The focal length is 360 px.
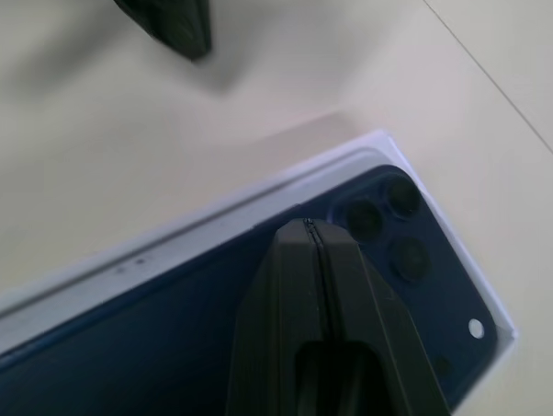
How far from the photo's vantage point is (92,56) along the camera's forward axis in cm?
12.5

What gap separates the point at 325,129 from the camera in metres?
0.147

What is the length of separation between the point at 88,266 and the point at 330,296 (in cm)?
6.7

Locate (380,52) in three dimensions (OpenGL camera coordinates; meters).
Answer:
(0.050, 0.075, -0.174)

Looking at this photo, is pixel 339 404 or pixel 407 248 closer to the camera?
pixel 339 404

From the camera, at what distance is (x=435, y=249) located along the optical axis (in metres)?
0.120

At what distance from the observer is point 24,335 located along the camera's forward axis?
78 mm

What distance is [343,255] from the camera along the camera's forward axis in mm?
70

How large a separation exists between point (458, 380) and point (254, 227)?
0.077 metres

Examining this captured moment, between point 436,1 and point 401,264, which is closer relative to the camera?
point 401,264

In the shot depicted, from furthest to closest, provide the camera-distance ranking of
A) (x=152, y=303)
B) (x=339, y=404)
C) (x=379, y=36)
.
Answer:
1. (x=379, y=36)
2. (x=152, y=303)
3. (x=339, y=404)

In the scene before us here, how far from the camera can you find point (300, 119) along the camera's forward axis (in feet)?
0.474

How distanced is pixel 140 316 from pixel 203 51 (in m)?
0.097

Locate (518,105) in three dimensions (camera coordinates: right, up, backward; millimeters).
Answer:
(131, 56, -195)

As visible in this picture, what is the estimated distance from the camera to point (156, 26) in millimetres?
125

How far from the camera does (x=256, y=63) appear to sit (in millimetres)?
147

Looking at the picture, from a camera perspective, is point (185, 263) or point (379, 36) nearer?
point (185, 263)

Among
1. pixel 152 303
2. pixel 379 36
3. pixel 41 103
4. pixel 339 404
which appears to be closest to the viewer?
pixel 339 404

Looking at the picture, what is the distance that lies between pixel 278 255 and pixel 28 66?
0.365ft

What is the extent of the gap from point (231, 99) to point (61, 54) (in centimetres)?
6.0

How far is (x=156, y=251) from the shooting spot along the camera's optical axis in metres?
0.098

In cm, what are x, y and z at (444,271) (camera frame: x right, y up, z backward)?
(5.5, -2.1, -11.8)

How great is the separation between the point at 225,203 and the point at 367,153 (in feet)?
0.180
